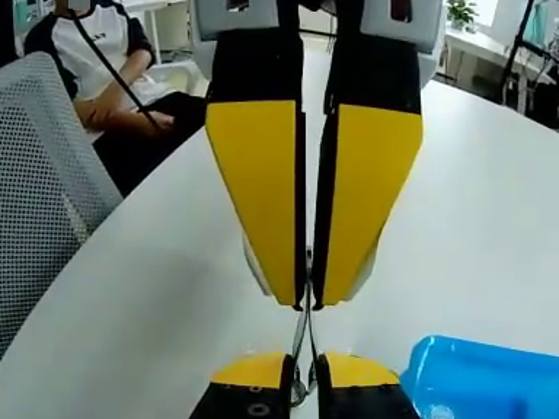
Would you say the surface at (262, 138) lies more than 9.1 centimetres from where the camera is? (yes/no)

no

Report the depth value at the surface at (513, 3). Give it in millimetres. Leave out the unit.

2277

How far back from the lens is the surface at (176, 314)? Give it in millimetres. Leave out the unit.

183

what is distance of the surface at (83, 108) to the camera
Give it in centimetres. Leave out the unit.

68.9

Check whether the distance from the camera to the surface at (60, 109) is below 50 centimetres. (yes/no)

yes

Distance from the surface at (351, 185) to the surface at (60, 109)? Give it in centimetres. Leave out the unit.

25.3

